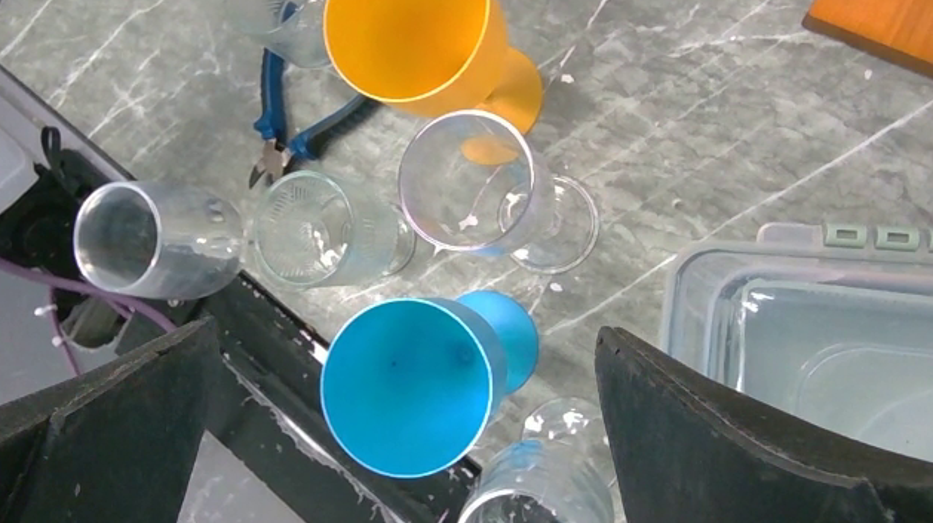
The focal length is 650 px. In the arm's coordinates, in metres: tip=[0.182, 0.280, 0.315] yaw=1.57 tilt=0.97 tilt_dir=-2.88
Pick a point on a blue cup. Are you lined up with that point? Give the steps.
Blue cup: pixel (432, 356)
Where the gripper would land, going straight down: (582, 305)
Offset right in the image ≈ -0.077 m
Offset up in the image ≈ -0.029 m
Image right, in the arm's axes = (cos(yaw), sin(yaw)) = (cos(1.57), sin(1.57)) = (0.001, 1.000)
Image up, in the arm's axes = (-sin(yaw), cos(yaw)) = (-1.000, 0.001)
Move = offset right × image right + offset up × image up = -0.077 × (0.001, 1.000) + (-0.029) × (-1.000, 0.001) = (0.029, -0.077) m
New position = tip + move = (0.182, 0.280) + (0.029, -0.077) = (0.211, 0.203) m
Length of the move = √(0.029² + (-0.077)²) = 0.082 m
Lined up (within 0.02 m)? 0.082 ≥ 0.02, so no
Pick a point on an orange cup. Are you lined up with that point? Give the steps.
Orange cup: pixel (423, 55)
Where the gripper would land, going straight down: (582, 305)
Offset right in the image ≈ -0.075 m
Offset up in the image ≈ 0.146 m
Image right, in the arm's axes = (cos(yaw), sin(yaw)) = (cos(1.57), sin(1.57)) = (0.001, 1.000)
Image up, in the arm's axes = (-sin(yaw), cos(yaw)) = (-1.000, 0.001)
Move = offset right × image right + offset up × image up = -0.075 × (0.001, 1.000) + 0.146 × (-1.000, 0.001) = (-0.146, -0.075) m
New position = tip + move = (0.182, 0.280) + (-0.146, -0.075) = (0.036, 0.205) m
Length of the move = √((-0.146)² + (-0.075)²) = 0.164 m
Lined up (within 0.02 m)? 0.164 ≥ 0.02, so no
